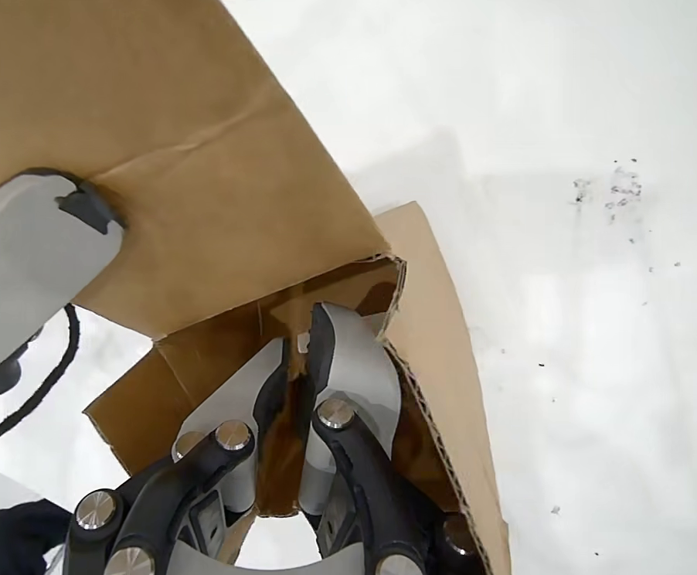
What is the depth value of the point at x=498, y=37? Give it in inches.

The camera is 6.6in from the point at x=498, y=37.

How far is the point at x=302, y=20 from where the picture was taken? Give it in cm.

18.5cm from the camera.

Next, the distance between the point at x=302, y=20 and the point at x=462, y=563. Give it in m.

Close to 0.218m.

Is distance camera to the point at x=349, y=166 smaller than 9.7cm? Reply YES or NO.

NO

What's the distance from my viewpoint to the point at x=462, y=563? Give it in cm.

Close to 7.0cm.

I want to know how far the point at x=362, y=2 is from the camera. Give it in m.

Estimated at 0.179m.

